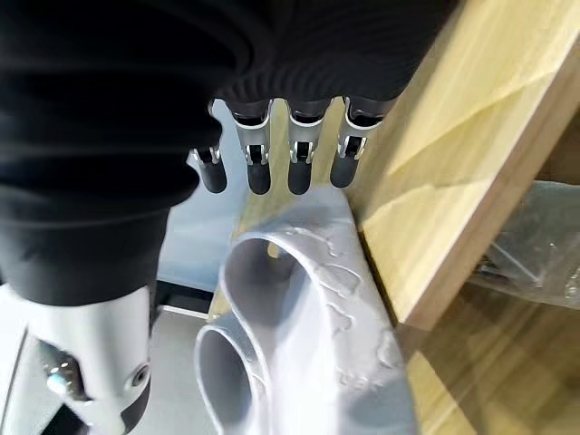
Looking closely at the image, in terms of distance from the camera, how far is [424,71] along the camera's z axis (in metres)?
0.143

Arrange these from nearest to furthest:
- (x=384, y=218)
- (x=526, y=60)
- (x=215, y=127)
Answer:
(x=215, y=127)
(x=526, y=60)
(x=384, y=218)

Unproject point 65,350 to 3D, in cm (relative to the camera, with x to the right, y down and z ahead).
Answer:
(-5.0, 2.8, 6.8)

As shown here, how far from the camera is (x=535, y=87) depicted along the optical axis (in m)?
0.090

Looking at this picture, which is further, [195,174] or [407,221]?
[407,221]

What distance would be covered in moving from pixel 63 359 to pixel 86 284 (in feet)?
0.080

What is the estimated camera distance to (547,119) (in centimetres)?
8.8

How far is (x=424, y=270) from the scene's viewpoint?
11.0 centimetres

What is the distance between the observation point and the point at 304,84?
6.8 centimetres

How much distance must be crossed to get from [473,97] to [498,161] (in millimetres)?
35

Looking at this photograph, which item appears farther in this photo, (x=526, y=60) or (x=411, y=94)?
(x=411, y=94)

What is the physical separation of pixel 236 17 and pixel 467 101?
10.9 centimetres

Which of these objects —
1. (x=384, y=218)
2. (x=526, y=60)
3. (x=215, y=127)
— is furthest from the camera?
(x=384, y=218)

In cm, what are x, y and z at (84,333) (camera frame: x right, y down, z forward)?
(-4.5, 2.4, 6.7)

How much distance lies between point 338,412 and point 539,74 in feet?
0.403

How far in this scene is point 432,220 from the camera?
0.113 metres

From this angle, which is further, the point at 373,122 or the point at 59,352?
the point at 373,122

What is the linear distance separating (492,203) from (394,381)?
68mm

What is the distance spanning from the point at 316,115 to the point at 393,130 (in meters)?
0.068

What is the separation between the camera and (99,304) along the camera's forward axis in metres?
0.065

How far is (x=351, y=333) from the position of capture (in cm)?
10.0

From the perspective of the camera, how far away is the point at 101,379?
0.075m

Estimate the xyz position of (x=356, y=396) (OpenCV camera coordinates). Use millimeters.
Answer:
(25, 52, 90)
